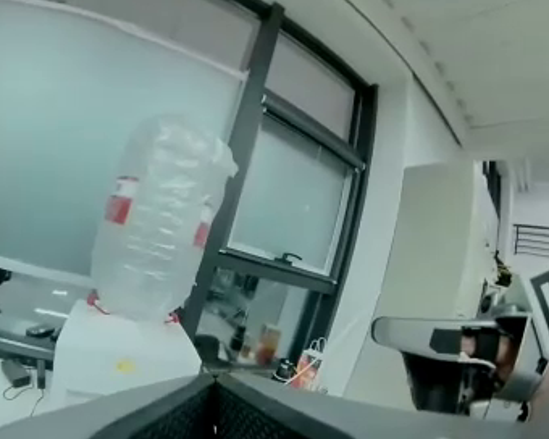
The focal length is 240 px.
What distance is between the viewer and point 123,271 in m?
0.405

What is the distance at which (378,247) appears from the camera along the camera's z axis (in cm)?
148.9

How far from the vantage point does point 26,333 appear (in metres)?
0.678

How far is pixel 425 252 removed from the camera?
125.3 centimetres

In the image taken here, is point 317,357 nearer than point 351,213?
Yes

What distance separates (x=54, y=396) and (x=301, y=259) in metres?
1.310

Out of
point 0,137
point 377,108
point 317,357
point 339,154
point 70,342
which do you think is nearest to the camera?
point 70,342

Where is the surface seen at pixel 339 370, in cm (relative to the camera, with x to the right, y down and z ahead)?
(42.8, 87.4, 130.1)

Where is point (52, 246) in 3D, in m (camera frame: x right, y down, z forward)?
(-0.874, 0.081, 0.709)

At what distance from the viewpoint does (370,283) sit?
4.719ft

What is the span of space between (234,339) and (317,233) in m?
0.866

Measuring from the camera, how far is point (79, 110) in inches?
30.67

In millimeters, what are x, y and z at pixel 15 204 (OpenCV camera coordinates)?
(-989, -104, 617)

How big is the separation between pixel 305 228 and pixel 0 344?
5.505 feet

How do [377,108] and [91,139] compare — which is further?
[377,108]

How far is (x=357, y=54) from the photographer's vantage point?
1.654 meters

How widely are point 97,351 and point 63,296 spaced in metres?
0.861

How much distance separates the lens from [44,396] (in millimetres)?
452

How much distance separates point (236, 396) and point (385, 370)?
1.425 metres

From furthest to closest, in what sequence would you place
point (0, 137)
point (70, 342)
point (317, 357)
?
point (317, 357)
point (0, 137)
point (70, 342)

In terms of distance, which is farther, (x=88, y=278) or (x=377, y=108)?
(x=377, y=108)

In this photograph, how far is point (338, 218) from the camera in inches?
65.78

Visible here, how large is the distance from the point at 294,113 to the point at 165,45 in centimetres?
75.3
